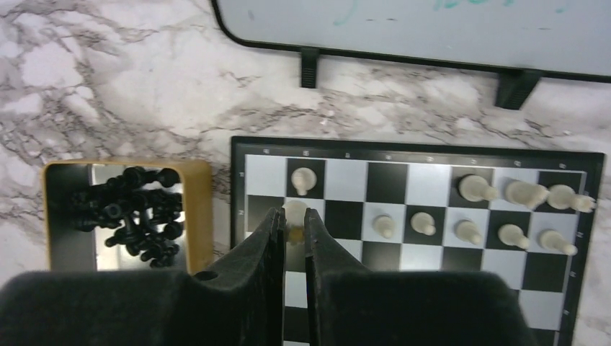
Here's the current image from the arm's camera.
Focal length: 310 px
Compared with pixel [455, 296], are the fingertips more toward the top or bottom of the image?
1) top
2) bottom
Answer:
1)
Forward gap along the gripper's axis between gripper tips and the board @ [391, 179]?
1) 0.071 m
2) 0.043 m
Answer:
1)
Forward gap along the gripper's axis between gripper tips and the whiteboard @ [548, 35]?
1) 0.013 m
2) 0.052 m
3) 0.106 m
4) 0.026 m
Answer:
3)
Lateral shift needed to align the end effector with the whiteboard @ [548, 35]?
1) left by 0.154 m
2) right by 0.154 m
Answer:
2)
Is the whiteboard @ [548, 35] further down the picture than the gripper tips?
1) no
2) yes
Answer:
1)
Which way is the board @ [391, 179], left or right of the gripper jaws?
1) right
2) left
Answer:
1)
